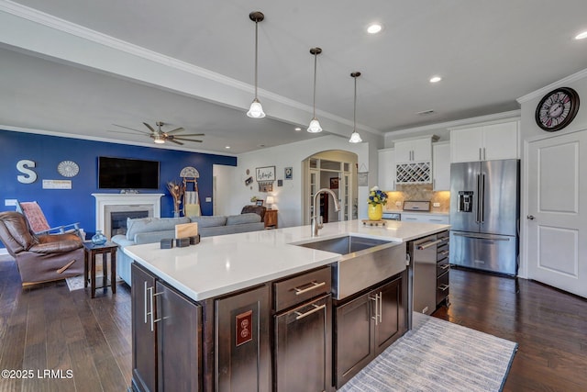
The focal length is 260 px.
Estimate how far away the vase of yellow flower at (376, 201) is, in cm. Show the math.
Opposite edges: (378, 187), (369, 220)
Physical size ≈ 39.6 cm
Apparent size = √((378 - 369)² + (220 - 187)²) = 34 px
Distance from the camera = focal length · physical size / apparent size = 260 · 39.6 / 34 = 302.8 cm
